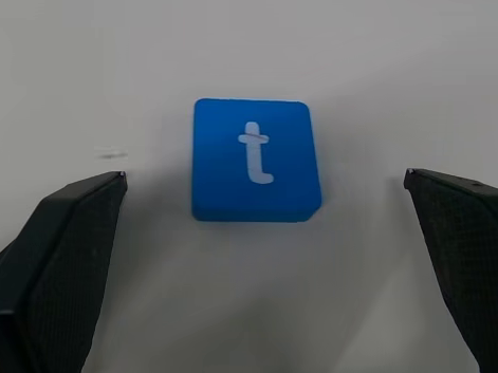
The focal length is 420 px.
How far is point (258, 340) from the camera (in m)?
0.10
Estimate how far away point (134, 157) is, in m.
0.12
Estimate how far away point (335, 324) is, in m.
0.10
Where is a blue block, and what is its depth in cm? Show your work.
Pixel: (254, 164)
Edges: (192, 160), (315, 160)
Apparent span = 315 − 192 = 123 px
Real span ≈ 3.2 cm
Distance = focal length × real span / apparent span = 420 × 3.2 / 123 = 10.9 cm
